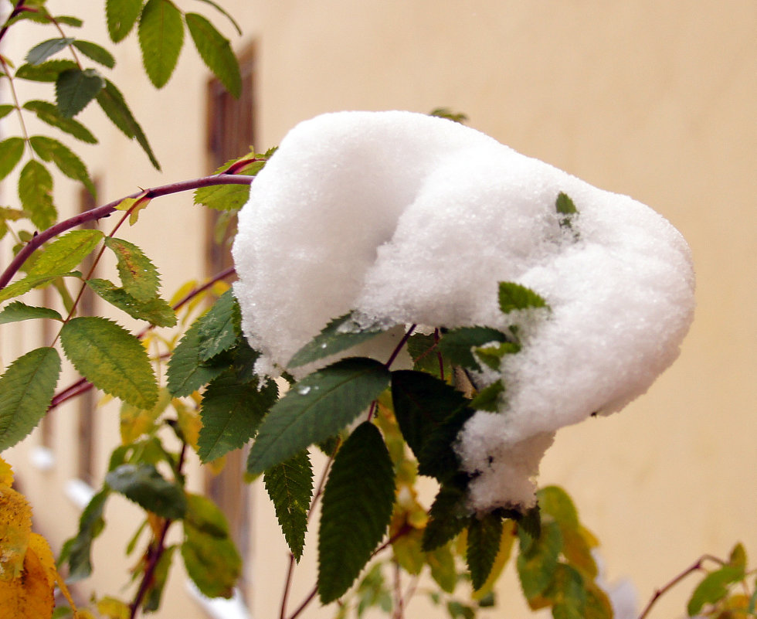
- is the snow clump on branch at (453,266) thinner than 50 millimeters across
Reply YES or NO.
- NO
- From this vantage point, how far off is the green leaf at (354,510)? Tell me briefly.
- Around 203 millimeters.
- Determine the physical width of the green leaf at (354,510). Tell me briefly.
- 15 millimeters or so.
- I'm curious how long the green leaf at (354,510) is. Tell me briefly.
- About 41 millimeters, I think.
